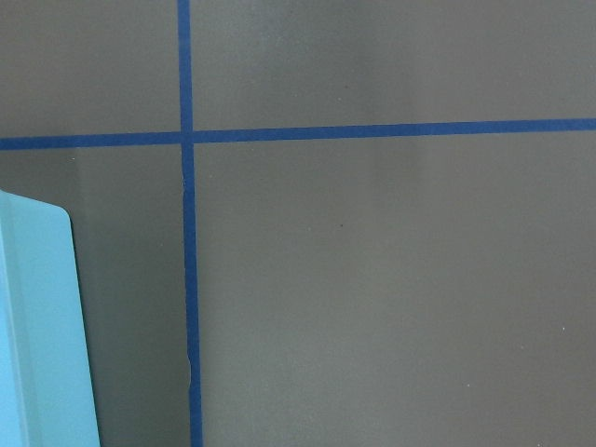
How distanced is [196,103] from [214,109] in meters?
0.016

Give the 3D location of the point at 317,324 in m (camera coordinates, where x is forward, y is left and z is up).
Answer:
(0.358, -0.016, -0.085)

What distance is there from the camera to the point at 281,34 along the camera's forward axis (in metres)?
0.358

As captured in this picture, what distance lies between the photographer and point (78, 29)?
0.353m

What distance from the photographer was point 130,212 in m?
0.354

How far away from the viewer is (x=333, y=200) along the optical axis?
0.358 metres

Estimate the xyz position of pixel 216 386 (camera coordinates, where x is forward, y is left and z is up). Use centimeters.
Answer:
(35.5, 6.8, -13.6)

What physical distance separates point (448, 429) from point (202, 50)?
0.377m

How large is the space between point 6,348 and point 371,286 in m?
0.255

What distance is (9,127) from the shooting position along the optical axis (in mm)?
351

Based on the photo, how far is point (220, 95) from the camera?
1.168ft

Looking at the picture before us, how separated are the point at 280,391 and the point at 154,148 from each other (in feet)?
0.745

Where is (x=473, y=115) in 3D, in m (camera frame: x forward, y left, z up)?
(0.361, -0.148, 0.089)

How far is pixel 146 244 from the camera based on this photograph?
35.4 cm

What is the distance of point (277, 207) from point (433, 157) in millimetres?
138

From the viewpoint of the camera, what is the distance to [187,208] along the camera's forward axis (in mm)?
355

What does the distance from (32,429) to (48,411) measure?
0.022 m

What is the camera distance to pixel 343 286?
35.9cm
